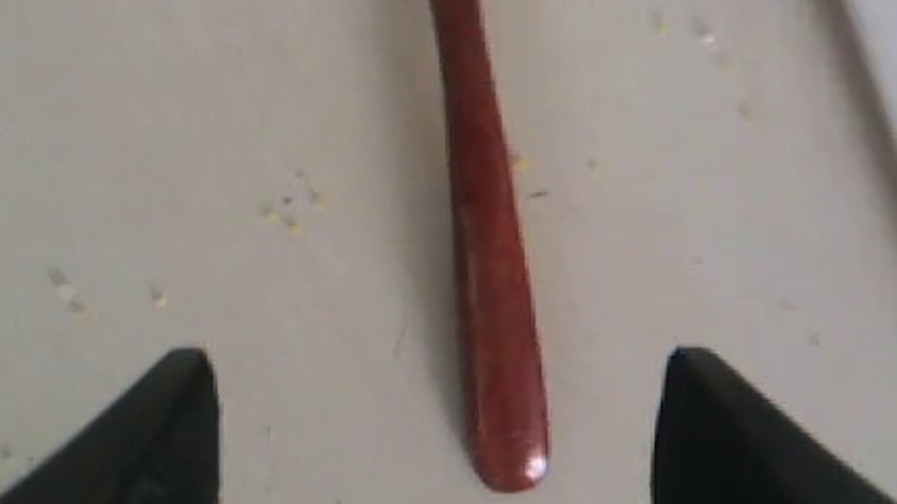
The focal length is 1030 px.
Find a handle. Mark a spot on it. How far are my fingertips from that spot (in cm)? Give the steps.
Where the fingertips would meet: at (441, 421), depth ~ 12.0 cm
Handle: at (500, 344), depth ~ 18.8 cm
Forward = object depth - fingertip depth = 18.8 - 12.0 = 6.8 cm
Right of the fingertips ~ 1.0 cm
Down from the fingertips ~ 0.4 cm
Total distance = sqrt(forward**2 + right**2 + down**2) = sqrt(6.8**2 + 1.0**2 + 0.4**2) = 6.9 cm
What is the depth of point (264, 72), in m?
0.181
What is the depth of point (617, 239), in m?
0.198
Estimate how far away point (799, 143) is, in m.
0.203
